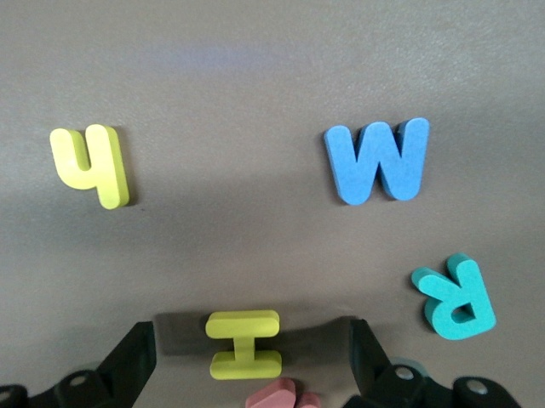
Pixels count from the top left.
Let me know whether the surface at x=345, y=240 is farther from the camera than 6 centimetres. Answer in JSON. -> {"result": true}
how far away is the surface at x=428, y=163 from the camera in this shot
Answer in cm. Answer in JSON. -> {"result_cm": 13.4}
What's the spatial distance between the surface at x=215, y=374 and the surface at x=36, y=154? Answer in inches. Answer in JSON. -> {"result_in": 4.8}
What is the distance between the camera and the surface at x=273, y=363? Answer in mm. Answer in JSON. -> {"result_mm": 144}
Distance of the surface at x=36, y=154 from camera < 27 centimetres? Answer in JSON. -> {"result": true}
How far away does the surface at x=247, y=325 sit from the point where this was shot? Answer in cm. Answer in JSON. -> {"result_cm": 14.1}
